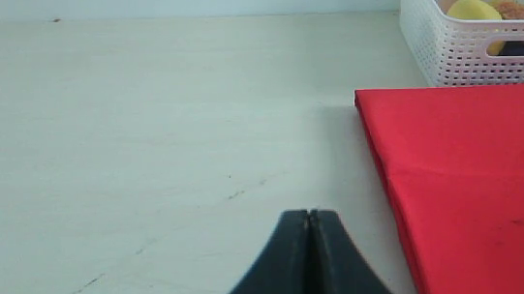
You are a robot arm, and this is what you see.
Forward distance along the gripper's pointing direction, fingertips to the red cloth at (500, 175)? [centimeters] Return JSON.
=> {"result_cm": 23.4}
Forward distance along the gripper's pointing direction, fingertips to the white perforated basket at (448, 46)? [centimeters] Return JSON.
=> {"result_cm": 35.6}
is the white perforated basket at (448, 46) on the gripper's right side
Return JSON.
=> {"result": true}
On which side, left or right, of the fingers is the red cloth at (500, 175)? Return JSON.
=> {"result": "right"}
